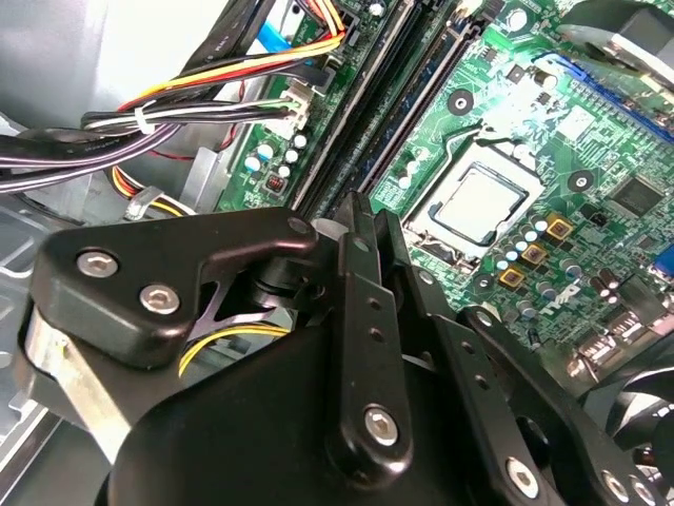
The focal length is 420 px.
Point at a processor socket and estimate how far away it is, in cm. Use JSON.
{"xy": [474, 202], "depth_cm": 21.3}
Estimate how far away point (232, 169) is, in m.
0.23
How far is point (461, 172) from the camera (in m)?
0.21
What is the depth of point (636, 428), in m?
0.20
